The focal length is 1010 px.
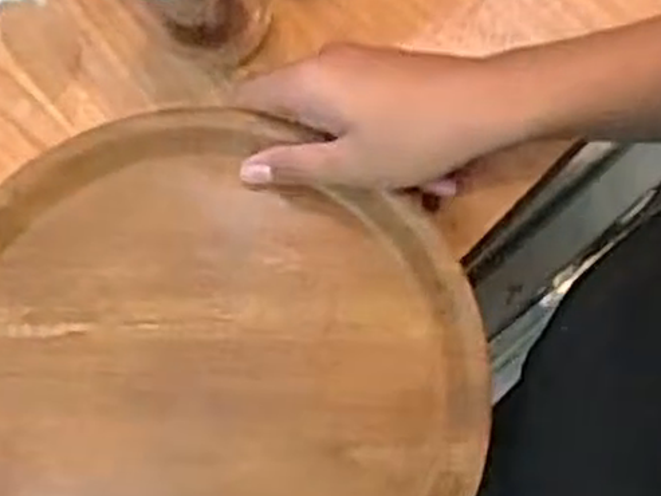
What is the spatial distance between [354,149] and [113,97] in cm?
17.3

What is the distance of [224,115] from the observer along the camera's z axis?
0.546 metres

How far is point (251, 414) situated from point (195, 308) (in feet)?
0.208

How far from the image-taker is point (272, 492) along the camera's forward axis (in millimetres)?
518

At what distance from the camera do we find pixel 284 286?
1.756ft

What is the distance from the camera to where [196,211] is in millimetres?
547

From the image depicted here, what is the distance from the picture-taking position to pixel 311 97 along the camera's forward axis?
1.678 ft

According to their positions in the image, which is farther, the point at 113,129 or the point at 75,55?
the point at 75,55

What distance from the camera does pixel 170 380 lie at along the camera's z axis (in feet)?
1.742

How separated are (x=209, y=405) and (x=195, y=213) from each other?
10.2cm

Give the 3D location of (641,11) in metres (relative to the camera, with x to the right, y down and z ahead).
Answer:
(0.181, -0.138, 0.580)

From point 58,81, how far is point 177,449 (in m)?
0.230

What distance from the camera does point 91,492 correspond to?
0.522 metres

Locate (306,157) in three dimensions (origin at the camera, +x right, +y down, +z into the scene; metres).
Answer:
(-0.012, -0.046, 0.522)

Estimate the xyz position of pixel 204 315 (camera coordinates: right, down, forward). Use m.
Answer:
(-0.066, 0.036, 0.536)

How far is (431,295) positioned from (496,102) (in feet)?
0.343

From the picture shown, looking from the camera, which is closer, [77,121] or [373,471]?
[373,471]

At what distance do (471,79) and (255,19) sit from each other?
0.149 metres

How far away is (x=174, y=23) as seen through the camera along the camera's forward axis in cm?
54.5

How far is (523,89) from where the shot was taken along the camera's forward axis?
0.482 metres
